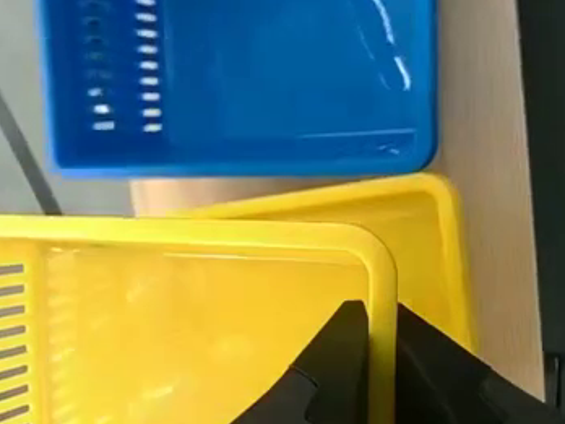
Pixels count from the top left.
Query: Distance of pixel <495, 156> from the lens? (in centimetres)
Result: 18.3 centimetres.
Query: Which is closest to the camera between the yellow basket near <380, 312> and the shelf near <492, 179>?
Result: The closer one is the yellow basket.
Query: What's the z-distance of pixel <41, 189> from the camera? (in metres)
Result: Estimated at 1.846 metres.
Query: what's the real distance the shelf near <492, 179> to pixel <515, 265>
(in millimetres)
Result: Best guess: 32 millimetres.
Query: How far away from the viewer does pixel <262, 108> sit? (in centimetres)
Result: Maybe 23.5 centimetres.
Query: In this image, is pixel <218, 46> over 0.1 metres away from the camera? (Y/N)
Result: Y.
